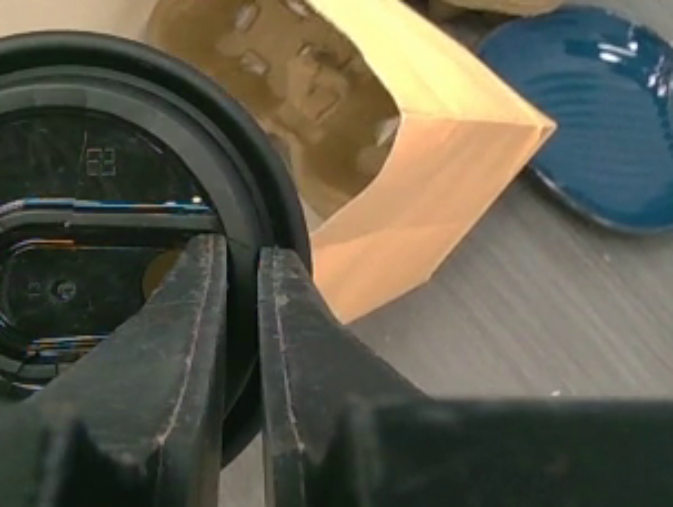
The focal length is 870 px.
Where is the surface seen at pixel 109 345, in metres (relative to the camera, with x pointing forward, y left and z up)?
(0.097, 0.025, -0.010)

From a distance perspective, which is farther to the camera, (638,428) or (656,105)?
(656,105)

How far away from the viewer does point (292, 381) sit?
0.089m

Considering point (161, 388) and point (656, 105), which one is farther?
point (656, 105)

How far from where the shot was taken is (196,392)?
8.7 cm

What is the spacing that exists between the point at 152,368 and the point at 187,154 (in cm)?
6.1

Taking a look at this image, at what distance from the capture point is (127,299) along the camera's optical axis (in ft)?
0.484

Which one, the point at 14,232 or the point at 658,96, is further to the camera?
the point at 658,96

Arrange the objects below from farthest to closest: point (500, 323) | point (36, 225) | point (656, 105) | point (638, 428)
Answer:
point (656, 105) → point (500, 323) → point (36, 225) → point (638, 428)

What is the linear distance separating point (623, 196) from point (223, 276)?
432 millimetres

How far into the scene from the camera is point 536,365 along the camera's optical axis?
1.586 ft

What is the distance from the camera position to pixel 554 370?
0.484 m

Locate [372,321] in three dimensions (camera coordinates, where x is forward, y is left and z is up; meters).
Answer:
(0.480, -0.018, -0.036)

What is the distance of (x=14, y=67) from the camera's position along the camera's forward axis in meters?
0.144

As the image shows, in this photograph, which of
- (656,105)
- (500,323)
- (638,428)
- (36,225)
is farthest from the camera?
(656,105)

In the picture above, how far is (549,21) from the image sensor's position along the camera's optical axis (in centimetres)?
55.3

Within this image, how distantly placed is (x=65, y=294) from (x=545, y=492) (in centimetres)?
12.5

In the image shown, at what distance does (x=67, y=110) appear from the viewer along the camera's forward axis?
0.461ft

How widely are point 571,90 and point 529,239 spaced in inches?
4.09

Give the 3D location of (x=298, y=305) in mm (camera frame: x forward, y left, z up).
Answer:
(113, 5, -7)

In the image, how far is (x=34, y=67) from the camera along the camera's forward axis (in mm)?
145

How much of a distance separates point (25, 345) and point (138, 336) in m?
0.057

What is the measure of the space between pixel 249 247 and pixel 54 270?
3.4cm
